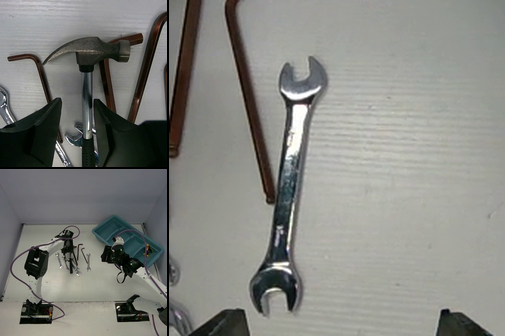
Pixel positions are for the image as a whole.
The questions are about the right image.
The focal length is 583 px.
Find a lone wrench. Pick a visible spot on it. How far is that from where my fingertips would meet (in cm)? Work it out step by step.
Where the fingertips would meet: at (339, 324), depth ≈ 14.9 cm
Lone wrench: at (286, 193), depth ≈ 35.0 cm
Ahead = object depth − fingertip depth = 35.0 − 14.9 = 20.1 cm
Right of the fingertips ≈ -3.2 cm
Down from the fingertips ≈ -5.0 cm
Distance = √(ahead² + right² + down²) = √(20.1² + (-3.2)² + (-5.0)²) = 21.0 cm
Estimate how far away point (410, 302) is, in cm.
32.5
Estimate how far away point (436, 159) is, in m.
0.326
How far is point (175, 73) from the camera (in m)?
0.383
